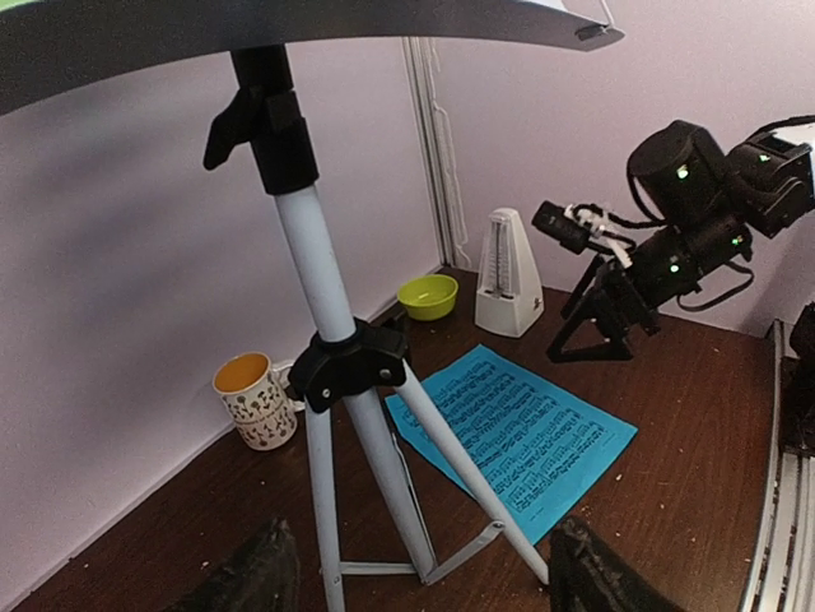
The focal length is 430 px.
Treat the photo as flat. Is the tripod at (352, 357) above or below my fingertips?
above
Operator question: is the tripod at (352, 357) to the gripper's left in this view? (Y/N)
Y
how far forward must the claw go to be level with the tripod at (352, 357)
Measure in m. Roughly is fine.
0.12 metres
